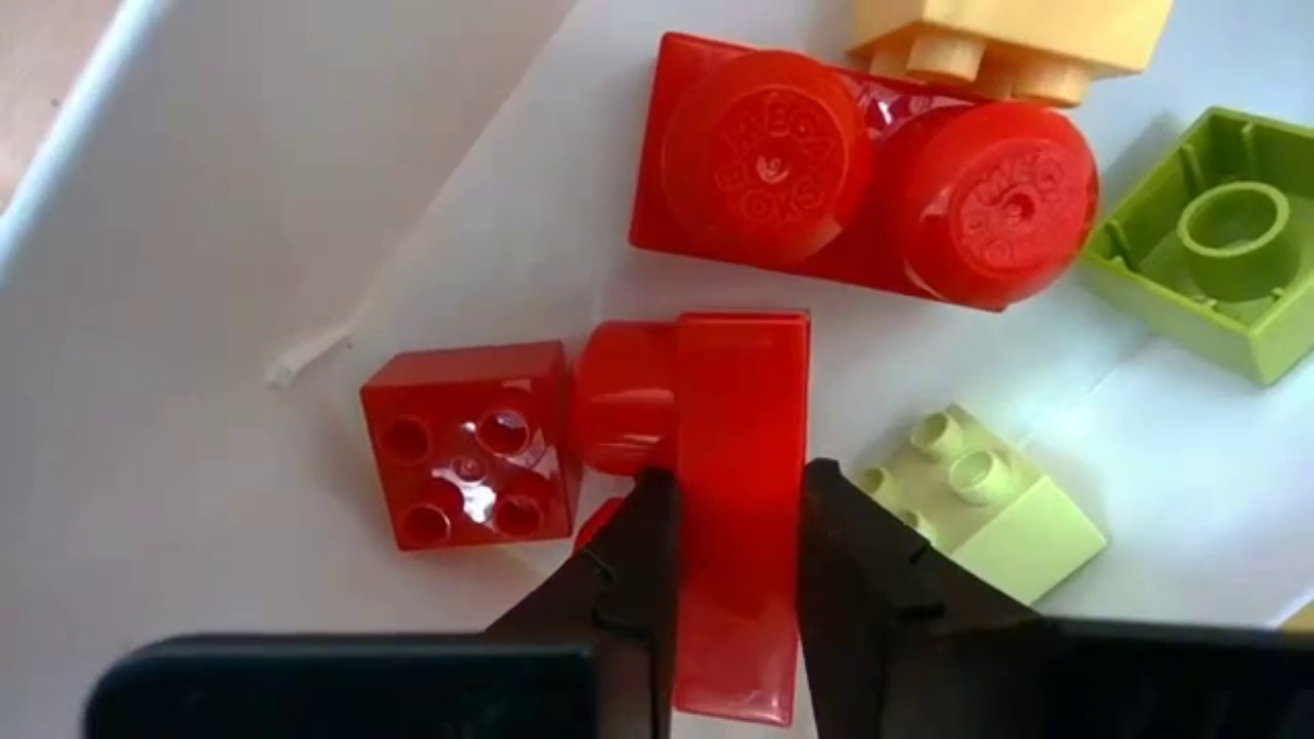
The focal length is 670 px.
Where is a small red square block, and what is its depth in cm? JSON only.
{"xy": [469, 444], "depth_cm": 10.9}
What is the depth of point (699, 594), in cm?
9.9
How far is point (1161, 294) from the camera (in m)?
0.105
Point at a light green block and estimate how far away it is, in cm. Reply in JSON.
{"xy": [980, 495], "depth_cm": 11.2}
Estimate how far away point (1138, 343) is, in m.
0.129
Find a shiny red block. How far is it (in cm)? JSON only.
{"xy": [723, 503], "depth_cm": 9.9}
